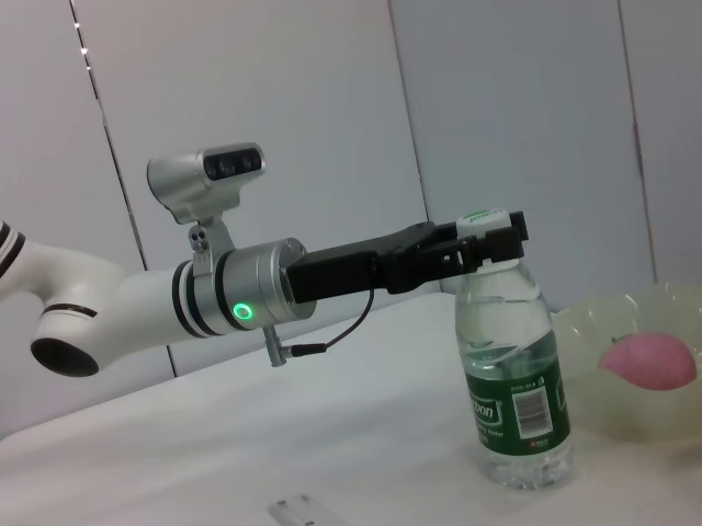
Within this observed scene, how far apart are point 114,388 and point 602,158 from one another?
2.010 feet

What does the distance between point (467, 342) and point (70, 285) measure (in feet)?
0.987

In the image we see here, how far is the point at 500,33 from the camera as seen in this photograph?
2.375ft

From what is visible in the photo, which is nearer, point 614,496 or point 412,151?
point 614,496

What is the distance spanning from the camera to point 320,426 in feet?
1.959

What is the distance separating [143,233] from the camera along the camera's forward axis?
0.811 metres

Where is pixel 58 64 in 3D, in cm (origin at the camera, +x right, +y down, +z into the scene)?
(-33.1, -22.1, 74.1)

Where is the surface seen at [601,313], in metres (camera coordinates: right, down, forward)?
(0.215, 0.044, 0.591)

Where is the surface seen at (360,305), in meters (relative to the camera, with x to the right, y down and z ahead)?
(0.002, 0.059, 0.948)

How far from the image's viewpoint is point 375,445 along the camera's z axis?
537 mm

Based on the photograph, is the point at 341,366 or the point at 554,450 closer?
the point at 554,450

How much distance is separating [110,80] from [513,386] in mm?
593

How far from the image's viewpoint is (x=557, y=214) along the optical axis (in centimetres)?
72.5

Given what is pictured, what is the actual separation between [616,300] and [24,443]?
24.42 inches

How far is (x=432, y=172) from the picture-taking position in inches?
36.08

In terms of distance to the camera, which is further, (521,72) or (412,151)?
(412,151)

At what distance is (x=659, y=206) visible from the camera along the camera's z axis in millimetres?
607

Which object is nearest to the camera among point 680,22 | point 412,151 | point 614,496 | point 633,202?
point 614,496

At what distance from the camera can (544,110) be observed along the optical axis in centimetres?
69.7

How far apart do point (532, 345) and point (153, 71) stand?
0.579 meters

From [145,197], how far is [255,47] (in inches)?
9.06

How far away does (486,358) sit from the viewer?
41.6cm

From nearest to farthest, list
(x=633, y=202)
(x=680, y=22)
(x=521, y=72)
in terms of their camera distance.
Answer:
(x=680, y=22) < (x=633, y=202) < (x=521, y=72)
